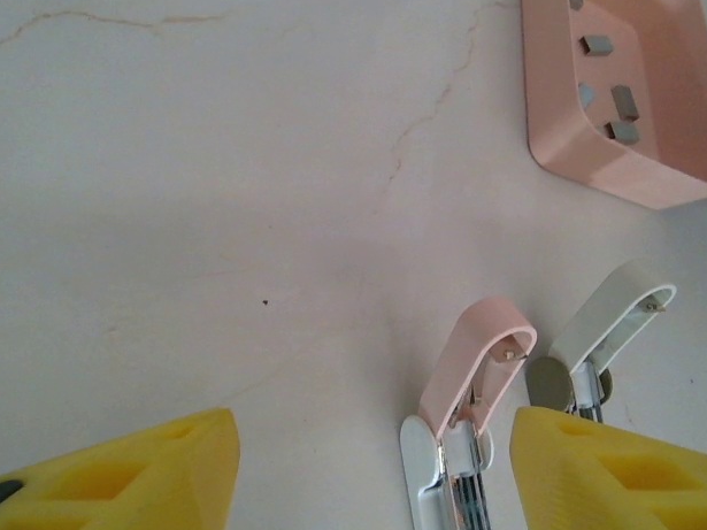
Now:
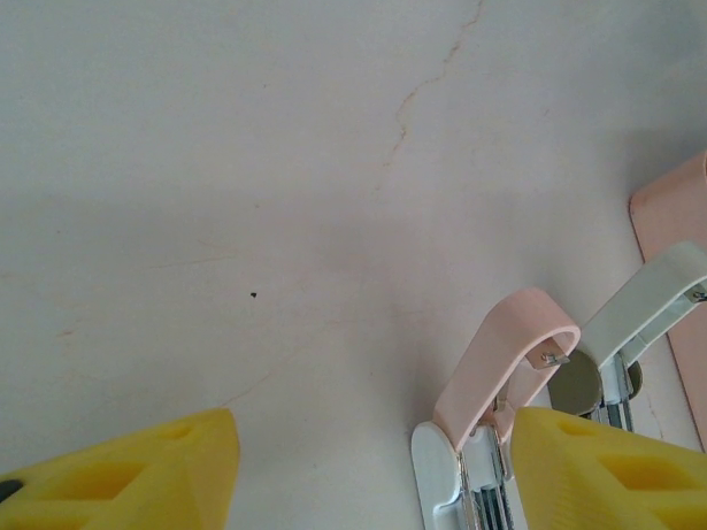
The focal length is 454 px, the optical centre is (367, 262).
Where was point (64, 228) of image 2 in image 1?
[111, 243]
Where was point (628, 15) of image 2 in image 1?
[610, 57]
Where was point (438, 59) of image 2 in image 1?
[431, 100]
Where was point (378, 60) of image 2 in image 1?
[378, 102]
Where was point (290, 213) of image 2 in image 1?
[298, 233]
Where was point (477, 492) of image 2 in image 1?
[457, 478]
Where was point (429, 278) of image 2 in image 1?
[419, 292]
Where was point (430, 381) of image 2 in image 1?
[419, 382]
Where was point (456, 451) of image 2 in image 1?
[437, 440]
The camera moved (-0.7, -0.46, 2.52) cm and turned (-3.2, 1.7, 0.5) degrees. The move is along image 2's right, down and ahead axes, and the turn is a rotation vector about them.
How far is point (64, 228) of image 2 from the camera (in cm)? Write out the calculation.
Same point in image 1: (111, 243)
Lens distortion: small
Without the rotation = (111, 243) rotated by (3.2, -1.7, -0.5) degrees = (92, 219)
Parallax in x = 92 - 64 = 28 px
Pixels from centre = 92 - 367 = -275 px
Depth = (focal length · move right - pixels from centre · move ahead) / parallax = (454 · (-0.7) - (-275) · 2.52) / 28 = (-317.8 - (-693)) / 28 = 375.2 / 28 = 13.4 cm
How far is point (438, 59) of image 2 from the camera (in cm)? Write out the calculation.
Same point in image 1: (431, 100)
Lens distortion: small
Without the rotation = (431, 100) rotated by (3.2, -1.7, -0.5) degrees = (417, 71)
Parallax in x = 417 - 438 = -21 px
Pixels from centre = 417 - 367 = 50 px
Depth = (focal length · move right - pixels from centre · move ahead) / parallax = (454 · (-0.7) - 50 · 2.52) / (-21) = (-317.8 - 126) / (-21) = -443.8 / (-21) = 21.1 cm
